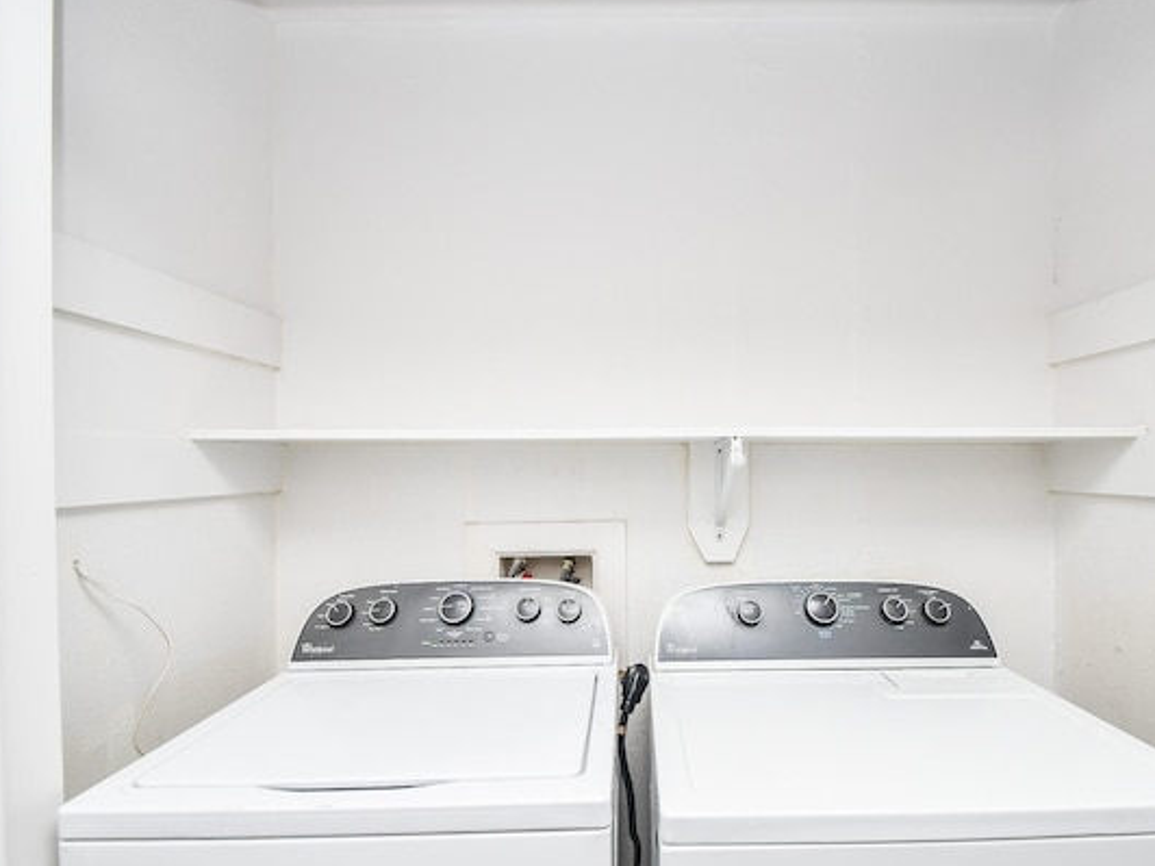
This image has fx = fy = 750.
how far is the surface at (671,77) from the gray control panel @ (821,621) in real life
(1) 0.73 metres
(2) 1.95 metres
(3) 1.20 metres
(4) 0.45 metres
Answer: (3) 1.20 metres
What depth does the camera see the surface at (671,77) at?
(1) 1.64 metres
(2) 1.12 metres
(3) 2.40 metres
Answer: (1) 1.64 metres
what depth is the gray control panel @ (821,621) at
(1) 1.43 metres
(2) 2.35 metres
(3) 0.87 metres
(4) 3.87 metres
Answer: (1) 1.43 metres
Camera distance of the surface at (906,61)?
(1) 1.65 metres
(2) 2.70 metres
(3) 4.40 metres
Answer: (1) 1.65 metres
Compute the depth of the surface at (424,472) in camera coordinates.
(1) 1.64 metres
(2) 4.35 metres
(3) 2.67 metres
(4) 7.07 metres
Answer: (1) 1.64 metres
